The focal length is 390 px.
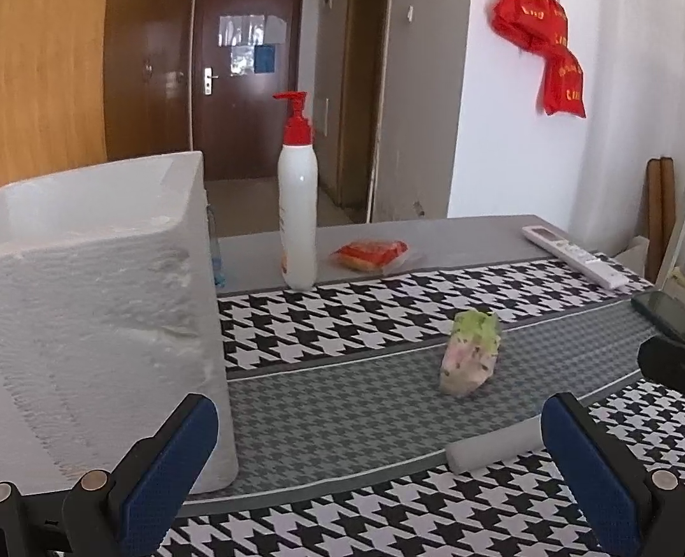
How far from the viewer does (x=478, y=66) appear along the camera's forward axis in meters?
1.202

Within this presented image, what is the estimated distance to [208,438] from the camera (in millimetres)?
99

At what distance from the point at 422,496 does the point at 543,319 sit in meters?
0.241

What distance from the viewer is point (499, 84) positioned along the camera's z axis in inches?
49.27

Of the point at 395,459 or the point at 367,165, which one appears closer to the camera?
the point at 395,459

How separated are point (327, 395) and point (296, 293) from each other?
149mm

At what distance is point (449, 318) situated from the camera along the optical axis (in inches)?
14.26

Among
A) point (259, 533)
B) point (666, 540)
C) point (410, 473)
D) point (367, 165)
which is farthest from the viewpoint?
point (367, 165)

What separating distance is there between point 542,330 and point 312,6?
3780mm

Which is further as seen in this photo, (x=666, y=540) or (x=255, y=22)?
(x=255, y=22)

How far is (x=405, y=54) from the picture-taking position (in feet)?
5.298

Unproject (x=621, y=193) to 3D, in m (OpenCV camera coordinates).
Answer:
(1.473, -0.464, 1.669)

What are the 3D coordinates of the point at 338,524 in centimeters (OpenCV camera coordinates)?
(-0.5, 13.3, 18.3)

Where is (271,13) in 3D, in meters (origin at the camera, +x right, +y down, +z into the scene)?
(-0.715, -2.436, 2.981)

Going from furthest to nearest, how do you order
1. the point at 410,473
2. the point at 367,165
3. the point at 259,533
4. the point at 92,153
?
the point at 367,165 → the point at 92,153 → the point at 410,473 → the point at 259,533

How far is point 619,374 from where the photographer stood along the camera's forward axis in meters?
0.279

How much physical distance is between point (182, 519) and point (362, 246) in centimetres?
34.3

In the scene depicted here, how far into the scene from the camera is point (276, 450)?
8.99 inches

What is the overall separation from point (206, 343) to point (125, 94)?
1579 mm

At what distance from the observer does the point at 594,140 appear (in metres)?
1.468

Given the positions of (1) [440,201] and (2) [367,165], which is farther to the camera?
(2) [367,165]

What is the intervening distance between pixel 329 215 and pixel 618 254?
1.910 m

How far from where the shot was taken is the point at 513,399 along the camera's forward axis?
0.865ft
